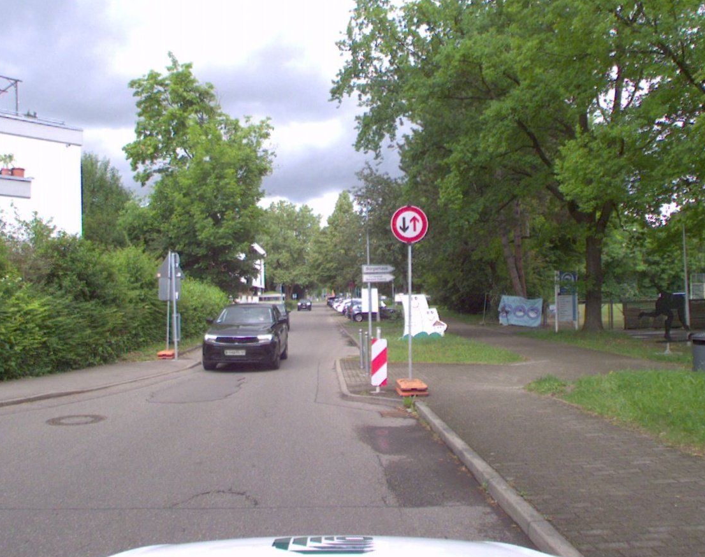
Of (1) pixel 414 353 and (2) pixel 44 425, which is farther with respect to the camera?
(1) pixel 414 353

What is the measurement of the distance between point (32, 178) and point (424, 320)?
571 inches

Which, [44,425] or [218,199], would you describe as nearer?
[44,425]

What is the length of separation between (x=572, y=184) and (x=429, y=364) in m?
6.69

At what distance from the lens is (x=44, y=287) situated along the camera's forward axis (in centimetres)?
1358

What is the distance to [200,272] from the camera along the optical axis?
3329 centimetres

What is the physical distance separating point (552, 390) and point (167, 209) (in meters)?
27.7

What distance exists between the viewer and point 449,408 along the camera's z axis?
8.32m

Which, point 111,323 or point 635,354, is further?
point 635,354

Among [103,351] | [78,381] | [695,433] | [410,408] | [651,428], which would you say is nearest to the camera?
[695,433]

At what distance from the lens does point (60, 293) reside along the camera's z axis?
13.7m

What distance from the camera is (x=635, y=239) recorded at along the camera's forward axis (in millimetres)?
33210

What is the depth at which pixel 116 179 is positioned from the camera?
38647 millimetres

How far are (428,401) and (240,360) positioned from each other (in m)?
6.75

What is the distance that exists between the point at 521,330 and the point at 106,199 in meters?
25.5

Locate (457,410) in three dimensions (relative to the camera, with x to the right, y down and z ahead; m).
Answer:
(1.32, 1.69, 8.06)

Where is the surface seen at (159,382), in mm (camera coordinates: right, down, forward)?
(-3989, 2093, 12251)

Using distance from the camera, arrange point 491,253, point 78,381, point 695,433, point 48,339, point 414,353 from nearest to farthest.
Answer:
point 695,433 → point 78,381 → point 48,339 → point 414,353 → point 491,253

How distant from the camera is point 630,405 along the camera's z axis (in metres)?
7.37

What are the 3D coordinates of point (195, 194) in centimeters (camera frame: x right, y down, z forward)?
(-860, -444, 3295)

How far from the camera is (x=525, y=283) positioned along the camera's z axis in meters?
39.7

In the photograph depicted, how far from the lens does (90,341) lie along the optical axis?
47.1ft

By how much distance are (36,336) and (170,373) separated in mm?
2954
